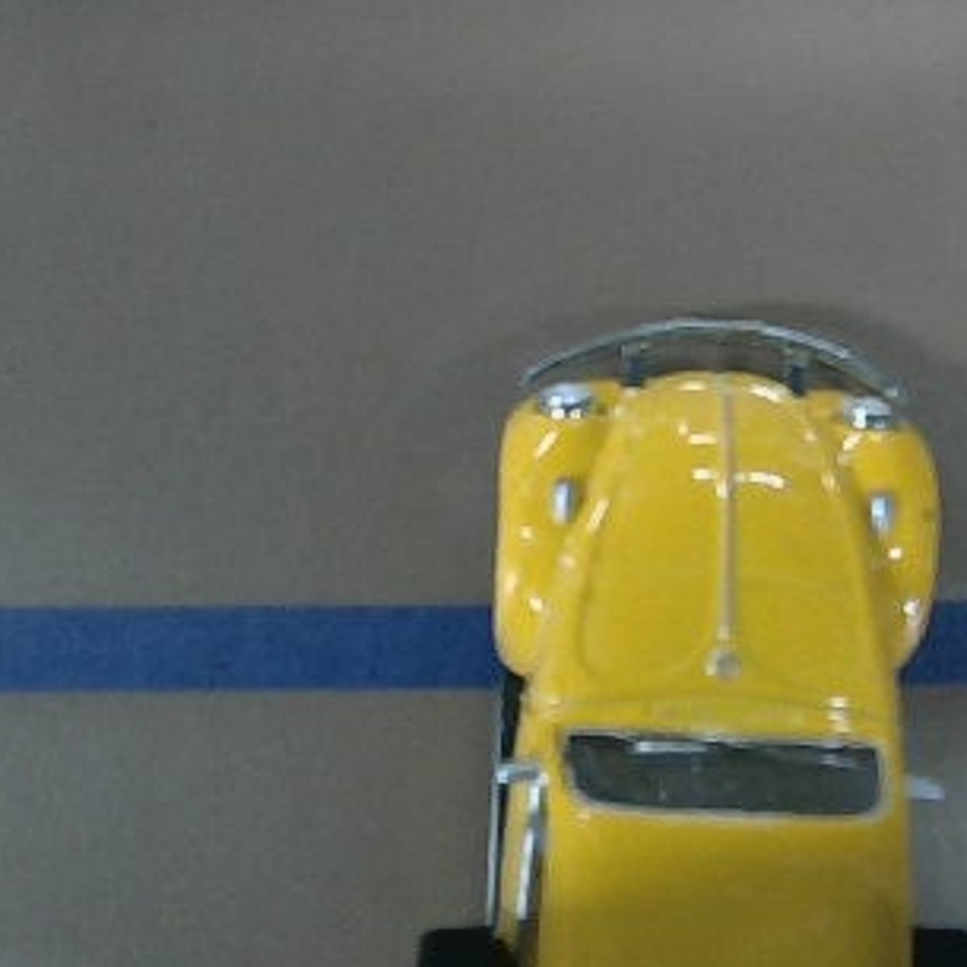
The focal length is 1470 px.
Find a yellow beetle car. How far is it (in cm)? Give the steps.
Position in the image: (721, 512)
Edges: (500, 775), (906, 779)
Size in the image = √((906 − 500)² + (779 − 775)²) = 406 px
Actual size ≈ 4.0 cm
Distance = focal length × actual size / size in the image = 1470 × 4.0 / 406 = 14.5 cm
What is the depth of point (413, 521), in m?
0.181
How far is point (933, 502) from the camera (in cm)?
16.0
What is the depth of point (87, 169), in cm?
18.1
